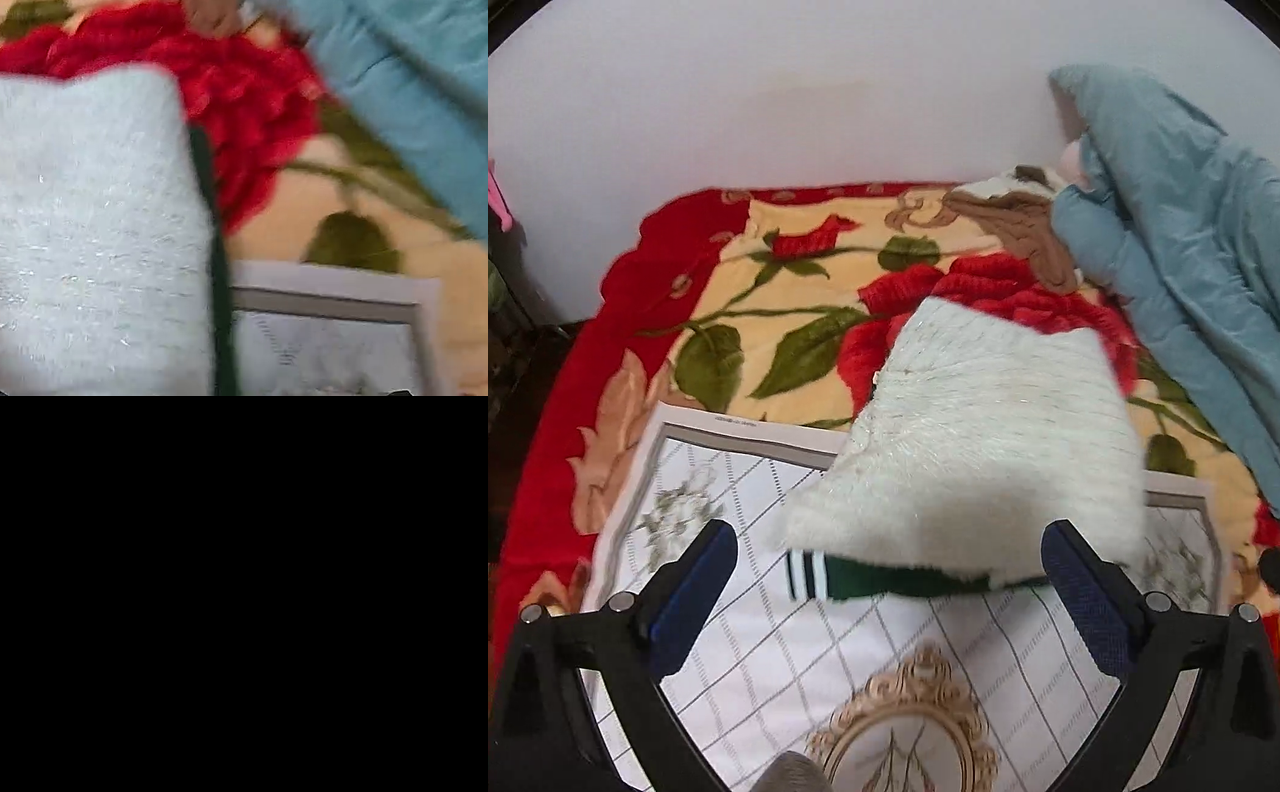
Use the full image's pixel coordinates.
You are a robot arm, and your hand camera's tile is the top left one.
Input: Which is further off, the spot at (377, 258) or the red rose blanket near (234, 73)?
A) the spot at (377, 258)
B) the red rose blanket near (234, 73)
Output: B
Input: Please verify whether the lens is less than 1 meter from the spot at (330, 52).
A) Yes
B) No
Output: A
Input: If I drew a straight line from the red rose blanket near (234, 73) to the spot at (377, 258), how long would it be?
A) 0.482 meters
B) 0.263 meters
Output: B
